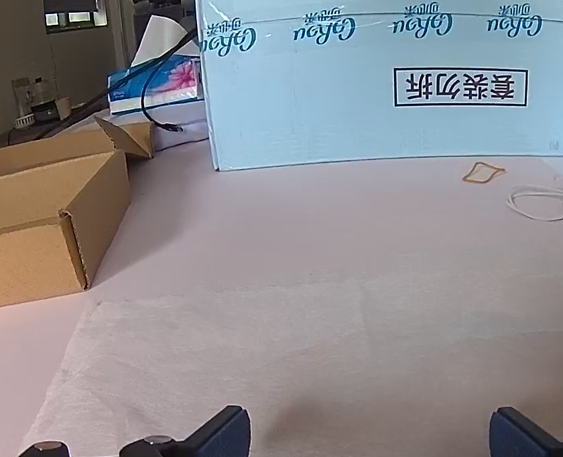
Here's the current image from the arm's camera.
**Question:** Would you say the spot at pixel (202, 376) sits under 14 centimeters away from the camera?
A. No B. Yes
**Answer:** A

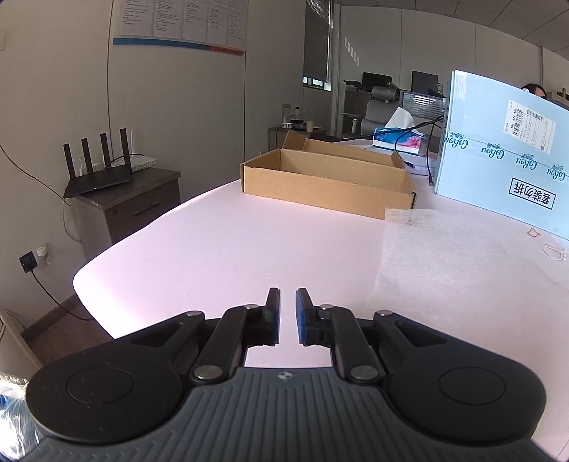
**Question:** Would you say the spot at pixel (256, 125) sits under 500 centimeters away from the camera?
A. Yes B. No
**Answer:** A

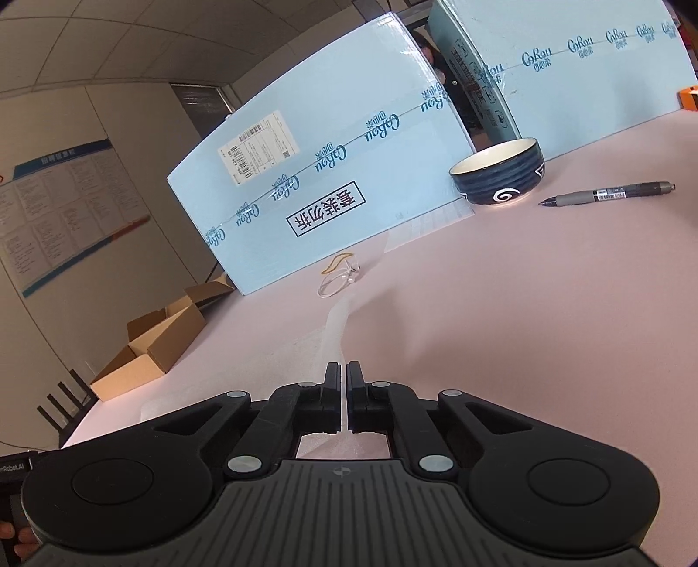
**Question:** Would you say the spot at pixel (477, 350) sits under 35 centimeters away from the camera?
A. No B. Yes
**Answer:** B

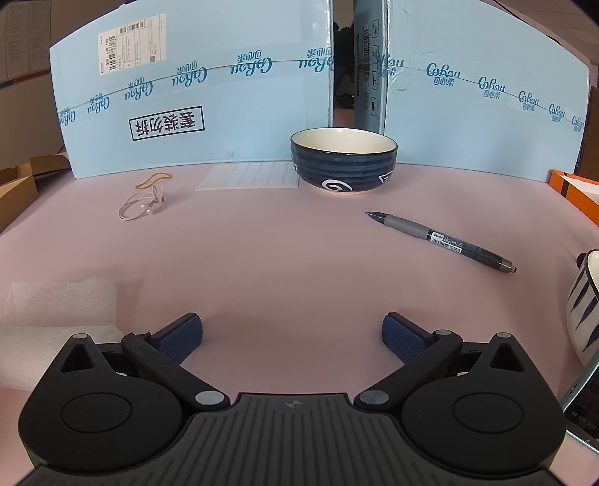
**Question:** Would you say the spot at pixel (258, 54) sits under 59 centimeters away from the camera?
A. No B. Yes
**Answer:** B

